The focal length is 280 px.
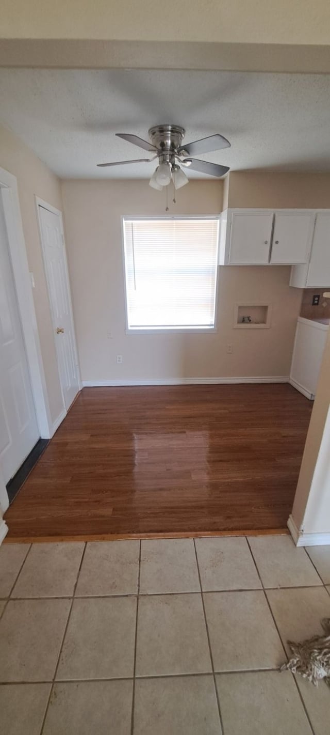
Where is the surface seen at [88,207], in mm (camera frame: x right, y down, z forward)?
(-887, -1852, 3271)

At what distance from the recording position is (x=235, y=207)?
3.05 meters

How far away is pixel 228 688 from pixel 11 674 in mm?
861

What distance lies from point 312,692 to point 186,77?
2.80 meters

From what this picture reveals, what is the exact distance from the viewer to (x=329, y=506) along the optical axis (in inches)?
61.1

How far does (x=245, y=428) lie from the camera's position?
9.25ft

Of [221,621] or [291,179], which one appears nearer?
[221,621]

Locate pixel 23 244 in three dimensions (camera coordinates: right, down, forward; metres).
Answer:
(-1.11, -0.96, 2.21)

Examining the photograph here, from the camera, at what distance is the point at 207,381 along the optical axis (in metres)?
3.94

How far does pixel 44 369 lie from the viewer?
2.62 meters

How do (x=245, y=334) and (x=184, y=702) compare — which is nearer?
(x=184, y=702)

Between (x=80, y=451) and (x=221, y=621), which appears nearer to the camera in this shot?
(x=221, y=621)

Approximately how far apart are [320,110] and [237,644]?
2.94 metres

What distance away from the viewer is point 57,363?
298 centimetres

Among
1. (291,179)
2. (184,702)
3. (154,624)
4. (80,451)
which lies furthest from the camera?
(291,179)

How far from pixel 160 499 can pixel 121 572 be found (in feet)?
1.80

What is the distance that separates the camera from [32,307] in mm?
2354

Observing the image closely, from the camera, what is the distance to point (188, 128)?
2.05m

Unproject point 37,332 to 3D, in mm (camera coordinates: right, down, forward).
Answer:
(-1107, -305, 2459)

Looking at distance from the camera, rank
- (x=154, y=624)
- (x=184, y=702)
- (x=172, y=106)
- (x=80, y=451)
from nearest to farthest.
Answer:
(x=184, y=702) → (x=154, y=624) → (x=172, y=106) → (x=80, y=451)

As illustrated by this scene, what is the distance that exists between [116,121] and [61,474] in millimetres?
2582

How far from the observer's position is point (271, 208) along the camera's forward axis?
10.0ft

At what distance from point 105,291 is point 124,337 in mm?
616
